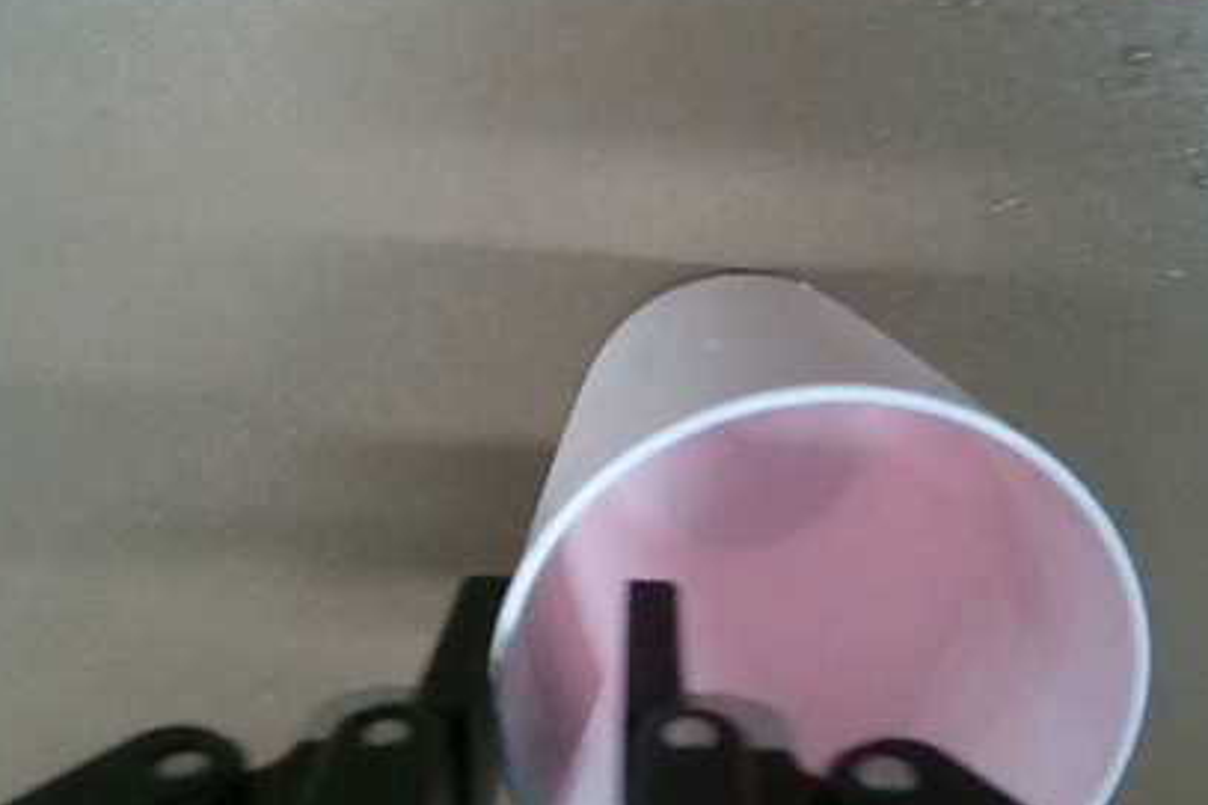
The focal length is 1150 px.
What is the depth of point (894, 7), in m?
0.195
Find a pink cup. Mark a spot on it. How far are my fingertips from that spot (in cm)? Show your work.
Where the fingertips would meet: pixel (566, 691), depth ≈ 16.4 cm
Pink cup: pixel (897, 571), depth ≈ 19.0 cm
Forward = object depth - fingertip depth = 19.0 - 16.4 = 2.6 cm
Right of the fingertips ≈ 5.3 cm
Down from the fingertips ≈ -1.0 cm
Straight-line distance = √(forward² + right² + down²) = √(2.6² + 5.3² + (-1.0)²) = 6.0 cm
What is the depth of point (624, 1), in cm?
19.3
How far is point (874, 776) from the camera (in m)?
0.112
